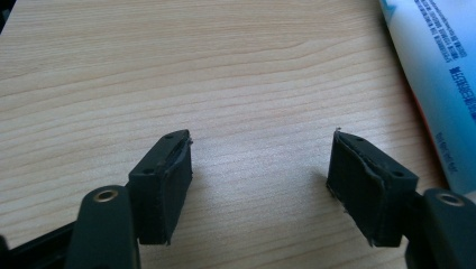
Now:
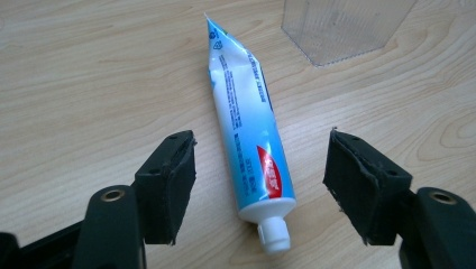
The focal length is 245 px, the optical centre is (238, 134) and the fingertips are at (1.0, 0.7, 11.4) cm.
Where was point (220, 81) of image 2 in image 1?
[406, 3]
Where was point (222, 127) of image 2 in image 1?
[412, 64]
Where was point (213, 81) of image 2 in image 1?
[391, 4]
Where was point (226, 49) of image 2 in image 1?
out of view
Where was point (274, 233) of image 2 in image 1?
out of view
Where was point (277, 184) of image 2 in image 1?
out of view
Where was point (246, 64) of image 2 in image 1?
out of view
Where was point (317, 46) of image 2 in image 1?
out of view
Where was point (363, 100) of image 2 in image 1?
out of view
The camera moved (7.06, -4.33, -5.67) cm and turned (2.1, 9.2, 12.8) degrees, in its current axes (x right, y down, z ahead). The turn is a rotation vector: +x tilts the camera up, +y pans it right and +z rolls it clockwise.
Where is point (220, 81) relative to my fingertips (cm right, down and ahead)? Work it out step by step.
In image 1: (406, 3)
Lens distortion: small
Corrected for the turn = (406, 3) rotated by (-2.1, -9.2, -12.8) degrees = (323, -2)
Disparity in x = 323 - 220 = 103 px
Pixels from centre = 323 - 238 = 85 px
Depth = (focal length * move right - pixels from centre * move ahead) / disparity = (245 * 7.06 - 85 * (-5.67)) / 103 = (1729.7 - (-481.95)) / 103 = 2211.65 / 103 = 21.5 cm
Right of the camera = (x - centre x) * depth / focal length = (220 - 238) * 21.5 / 245 = -1.6 cm
Down from the camera = (y - centre y) * depth / focal length = (81 - 134) * 21.5 / 245 = -4.7 cm
Offset = (right, down, depth) - fingertips = (-1.6, -4.7, 21.5) - (1.0, 0.7, 11.4) = (-2.6, -5.4, 10.1) cm
Between the fingers? no
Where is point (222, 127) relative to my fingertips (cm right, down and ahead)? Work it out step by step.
In image 1: (412, 64)
Lens distortion: small
Corrected for the turn = (412, 64) rotated by (-2.1, -9.2, -12.8) degrees = (341, 50)
Disparity in x = 341 - 222 = 119 px
Pixels from centre = 341 - 238 = 103 px
Depth = (focal length * move right - pixels from centre * move ahead) / disparity = (245 * 7.06 - 103 * (-5.67)) / 119 = (1729.7 - (-584.01)) / 119 = 2313.71 / 119 = 19.4 cm
Right of the camera = (x - centre x) * depth / focal length = (222 - 238) * 19.4 / 245 = -1.3 cm
Down from the camera = (y - centre y) * depth / focal length = (127 - 134) * 19.4 / 245 = -0.6 cm
Offset = (right, down, depth) - fingertips = (-1.3, -0.6, 19.4) - (1.0, 0.7, 11.4) = (-2.3, -1.3, 8.0) cm
Between the fingers? no
